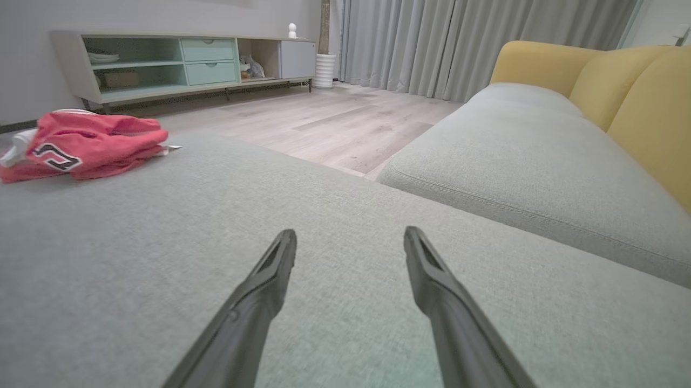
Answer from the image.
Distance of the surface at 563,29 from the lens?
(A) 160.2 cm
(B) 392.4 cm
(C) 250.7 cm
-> C
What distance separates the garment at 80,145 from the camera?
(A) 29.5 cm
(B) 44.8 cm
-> A
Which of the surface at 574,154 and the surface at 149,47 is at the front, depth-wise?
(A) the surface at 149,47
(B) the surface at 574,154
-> B
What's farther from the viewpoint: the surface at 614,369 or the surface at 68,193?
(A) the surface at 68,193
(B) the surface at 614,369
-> A
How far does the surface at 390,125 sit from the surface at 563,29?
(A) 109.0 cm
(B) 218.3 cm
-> B
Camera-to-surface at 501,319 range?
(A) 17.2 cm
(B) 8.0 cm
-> A
